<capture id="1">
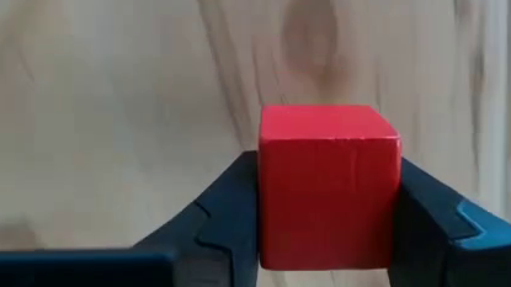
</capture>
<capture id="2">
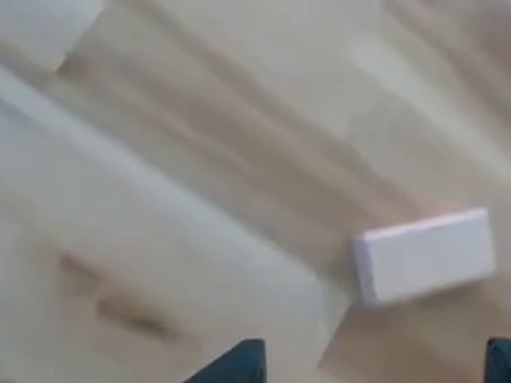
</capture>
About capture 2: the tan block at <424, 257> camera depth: 25.0 centimeters.
